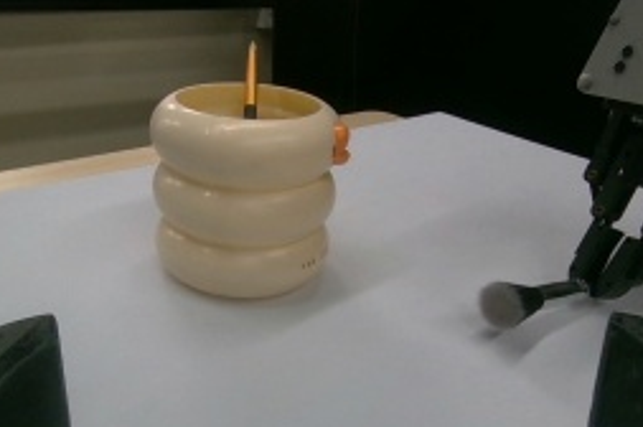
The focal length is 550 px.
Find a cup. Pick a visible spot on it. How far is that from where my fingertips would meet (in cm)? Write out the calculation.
Where the fingertips would meet: at (319, 333), depth ≈ 11.4 cm
Cup: at (242, 184), depth ≈ 26.8 cm
Forward = object depth − fingertip depth = 26.8 − 11.4 = 15.4 cm
Right of the fingertips ≈ -2.4 cm
Down from the fingertips ≈ -6.2 cm
Distance = √(forward² + right² + down²) = √(15.4² + (-2.4)² + (-6.2)²) = 16.8 cm
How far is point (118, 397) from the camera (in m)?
0.24
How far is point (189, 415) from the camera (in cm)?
23.4
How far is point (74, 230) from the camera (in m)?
0.37
